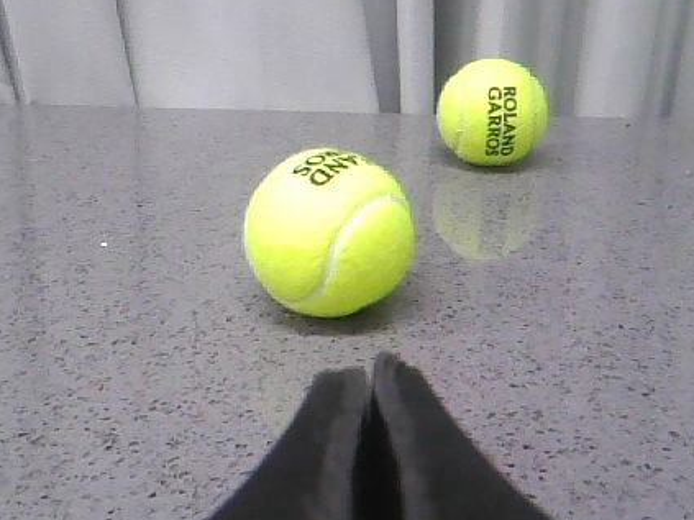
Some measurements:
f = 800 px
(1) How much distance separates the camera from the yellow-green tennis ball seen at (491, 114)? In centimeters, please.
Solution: ~49 centimeters
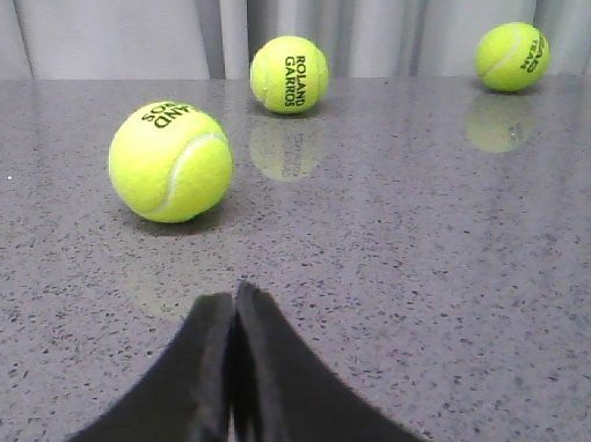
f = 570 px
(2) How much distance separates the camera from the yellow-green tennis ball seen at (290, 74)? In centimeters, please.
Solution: ~48 centimeters
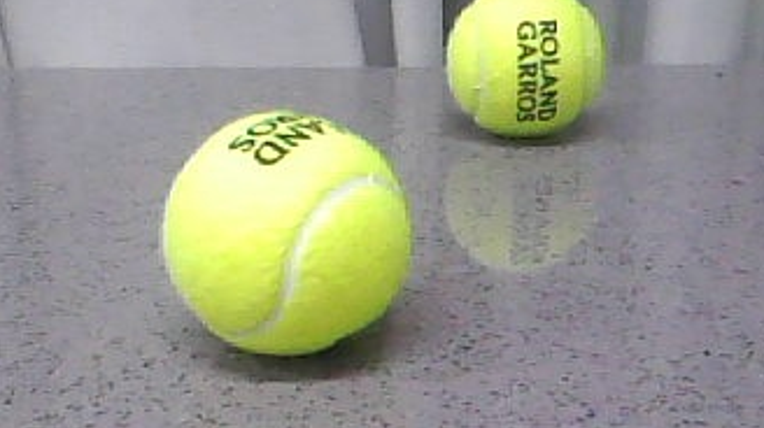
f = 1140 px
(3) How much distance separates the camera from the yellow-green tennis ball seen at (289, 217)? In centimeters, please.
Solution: ~29 centimeters
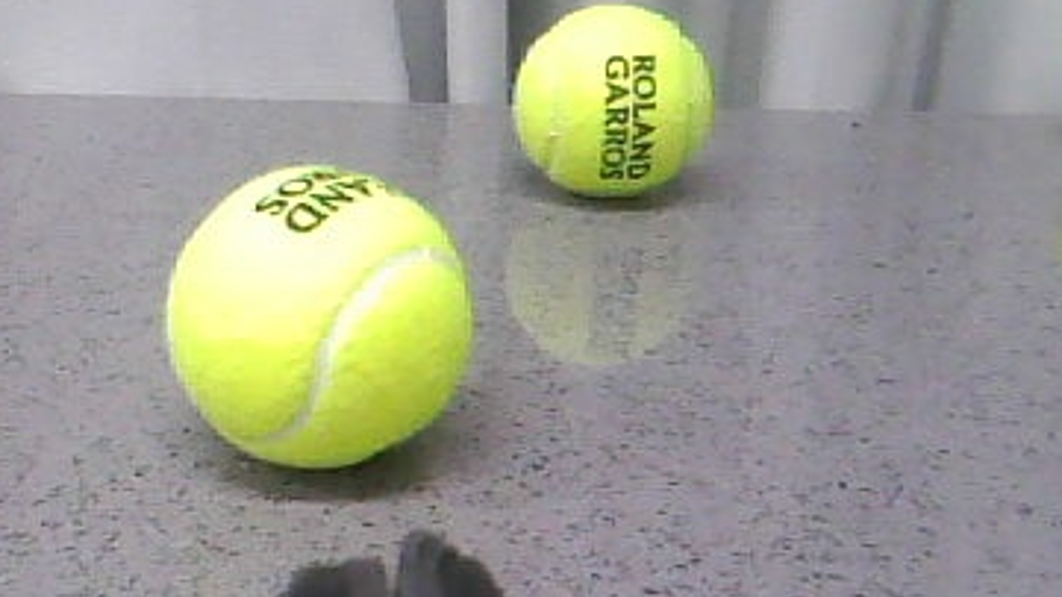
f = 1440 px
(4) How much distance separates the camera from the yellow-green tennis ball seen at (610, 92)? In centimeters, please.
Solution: ~49 centimeters
